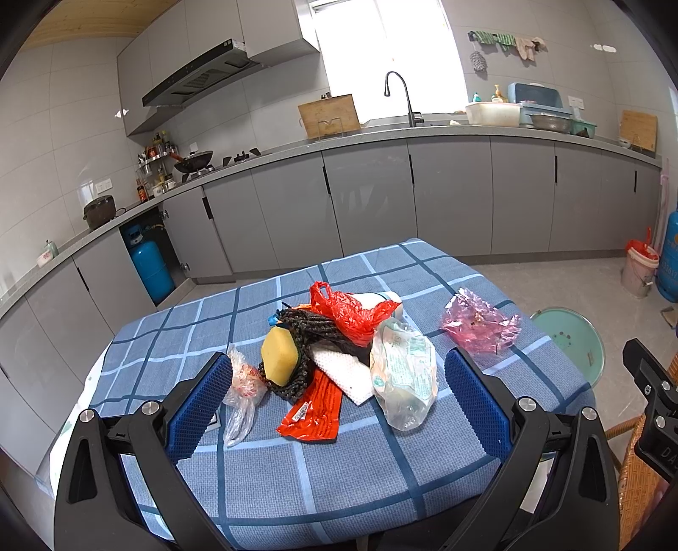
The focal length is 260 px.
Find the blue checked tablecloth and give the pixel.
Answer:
(339, 479)

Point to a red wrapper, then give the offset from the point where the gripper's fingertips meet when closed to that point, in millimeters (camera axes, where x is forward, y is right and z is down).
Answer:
(316, 407), offset (157, -23, 120)

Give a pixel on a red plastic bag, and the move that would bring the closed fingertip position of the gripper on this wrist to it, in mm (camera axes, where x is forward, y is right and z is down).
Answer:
(348, 312), offset (192, 15, 7)

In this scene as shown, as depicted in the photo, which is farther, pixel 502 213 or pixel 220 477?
pixel 502 213

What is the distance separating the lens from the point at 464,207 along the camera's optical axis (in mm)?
1189

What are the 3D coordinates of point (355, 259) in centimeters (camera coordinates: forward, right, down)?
(62.2, 4.6, -4.5)

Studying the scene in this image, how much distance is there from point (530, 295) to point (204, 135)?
2.563m

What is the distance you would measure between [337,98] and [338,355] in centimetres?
156.7

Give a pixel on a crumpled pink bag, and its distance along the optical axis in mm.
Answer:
[479, 320], 336 mm

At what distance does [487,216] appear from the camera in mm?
1178

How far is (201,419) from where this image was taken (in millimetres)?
78

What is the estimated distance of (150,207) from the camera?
1454mm

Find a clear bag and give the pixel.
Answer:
(405, 373)

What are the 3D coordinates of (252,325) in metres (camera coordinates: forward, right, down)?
(0.483, -0.161, 0.091)

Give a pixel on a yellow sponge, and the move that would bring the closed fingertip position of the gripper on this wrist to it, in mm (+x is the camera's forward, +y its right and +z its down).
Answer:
(279, 357), offset (176, -70, 62)

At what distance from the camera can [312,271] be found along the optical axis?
0.608 metres

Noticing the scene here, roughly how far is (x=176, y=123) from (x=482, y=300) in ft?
8.544

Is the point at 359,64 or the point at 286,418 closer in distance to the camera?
the point at 286,418

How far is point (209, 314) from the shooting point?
1.797ft

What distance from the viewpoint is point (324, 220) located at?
1403 millimetres

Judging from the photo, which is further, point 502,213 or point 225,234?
point 225,234

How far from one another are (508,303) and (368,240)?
3.508 feet

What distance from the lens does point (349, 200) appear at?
1.314 m
